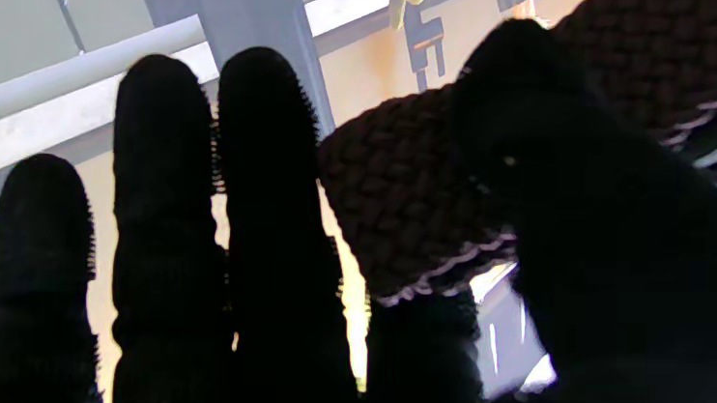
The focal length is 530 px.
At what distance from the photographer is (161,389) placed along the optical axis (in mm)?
84

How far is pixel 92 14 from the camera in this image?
0.982 feet

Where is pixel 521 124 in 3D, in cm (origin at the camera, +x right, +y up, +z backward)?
(2.2, 1.1, -7.6)

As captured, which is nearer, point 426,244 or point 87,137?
point 426,244

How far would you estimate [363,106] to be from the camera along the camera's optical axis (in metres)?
0.460

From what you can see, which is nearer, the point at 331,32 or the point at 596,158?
the point at 596,158

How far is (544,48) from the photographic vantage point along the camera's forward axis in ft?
0.286

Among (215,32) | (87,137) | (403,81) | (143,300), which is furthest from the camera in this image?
(403,81)

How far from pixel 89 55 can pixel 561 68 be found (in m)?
0.303

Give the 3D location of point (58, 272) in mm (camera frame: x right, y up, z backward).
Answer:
(-60, -14, -98)

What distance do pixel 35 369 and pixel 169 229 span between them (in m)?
0.039

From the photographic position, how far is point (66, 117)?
0.989ft

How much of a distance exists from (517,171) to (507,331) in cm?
68.5

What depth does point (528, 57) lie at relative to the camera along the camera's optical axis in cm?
8.6

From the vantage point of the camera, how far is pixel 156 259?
89mm

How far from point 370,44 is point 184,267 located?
1.276 ft

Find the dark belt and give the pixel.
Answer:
[623,22]

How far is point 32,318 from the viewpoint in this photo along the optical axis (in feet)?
0.318
